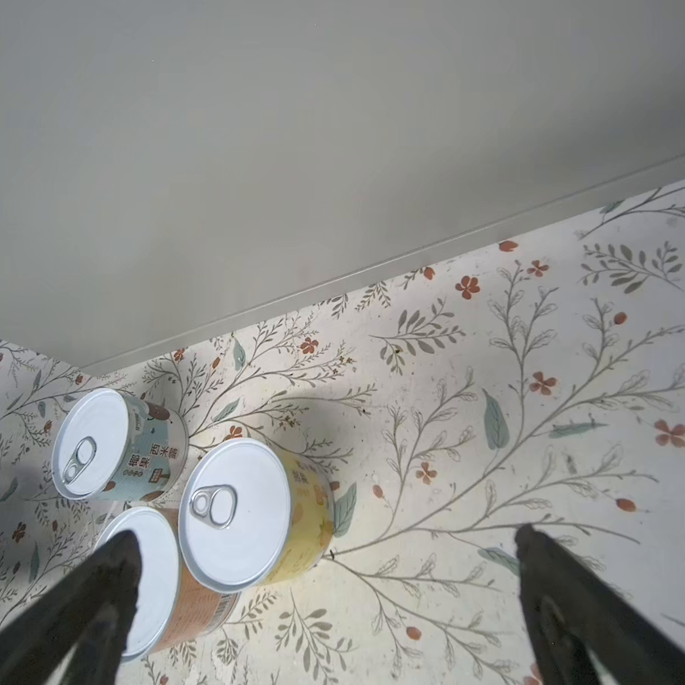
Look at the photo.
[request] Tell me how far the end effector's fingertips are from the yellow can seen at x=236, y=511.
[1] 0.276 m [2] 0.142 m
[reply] [2] 0.142 m
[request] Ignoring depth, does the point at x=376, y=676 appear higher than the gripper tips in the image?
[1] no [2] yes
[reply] [1] no
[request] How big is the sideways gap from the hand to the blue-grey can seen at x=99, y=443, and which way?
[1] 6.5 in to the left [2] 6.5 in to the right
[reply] [1] 6.5 in to the left
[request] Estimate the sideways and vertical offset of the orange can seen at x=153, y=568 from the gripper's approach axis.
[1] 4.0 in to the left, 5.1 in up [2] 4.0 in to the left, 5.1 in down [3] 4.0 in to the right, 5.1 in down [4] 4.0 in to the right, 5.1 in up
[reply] [2] 4.0 in to the left, 5.1 in down
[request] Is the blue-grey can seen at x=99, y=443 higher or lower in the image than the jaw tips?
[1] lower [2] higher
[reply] [2] higher
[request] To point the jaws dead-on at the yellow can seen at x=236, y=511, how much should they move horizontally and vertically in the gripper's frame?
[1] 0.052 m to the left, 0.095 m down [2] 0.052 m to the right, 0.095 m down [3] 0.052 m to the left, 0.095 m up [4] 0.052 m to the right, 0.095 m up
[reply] [1] 0.052 m to the left, 0.095 m down
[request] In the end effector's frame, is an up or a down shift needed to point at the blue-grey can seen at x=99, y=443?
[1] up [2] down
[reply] [2] down
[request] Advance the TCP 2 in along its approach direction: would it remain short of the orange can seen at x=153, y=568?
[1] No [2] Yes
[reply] [2] Yes
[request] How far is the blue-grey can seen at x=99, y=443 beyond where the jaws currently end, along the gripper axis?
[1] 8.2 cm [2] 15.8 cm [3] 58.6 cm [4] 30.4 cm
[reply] [2] 15.8 cm
